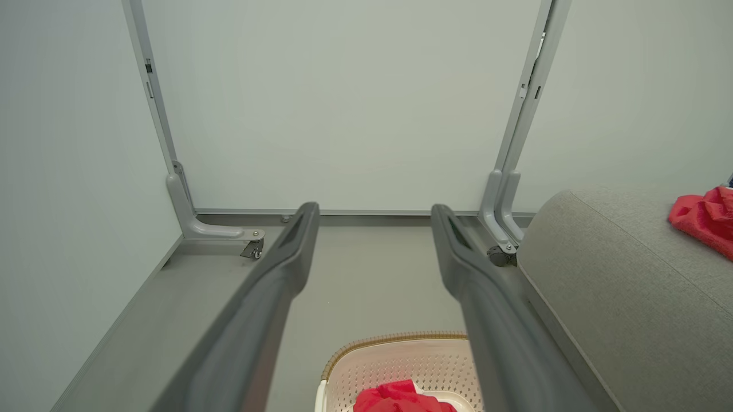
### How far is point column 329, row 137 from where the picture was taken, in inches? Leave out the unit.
31.2

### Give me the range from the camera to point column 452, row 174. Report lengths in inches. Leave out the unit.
35.0

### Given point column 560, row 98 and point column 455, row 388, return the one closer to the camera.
point column 455, row 388

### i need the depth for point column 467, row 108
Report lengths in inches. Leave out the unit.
31.2

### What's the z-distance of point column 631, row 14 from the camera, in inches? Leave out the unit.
27.6

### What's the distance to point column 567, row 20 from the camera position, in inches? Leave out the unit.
27.7

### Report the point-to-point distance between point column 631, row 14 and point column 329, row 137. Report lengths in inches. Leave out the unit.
34.3

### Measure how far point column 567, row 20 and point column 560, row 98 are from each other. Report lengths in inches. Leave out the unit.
8.0

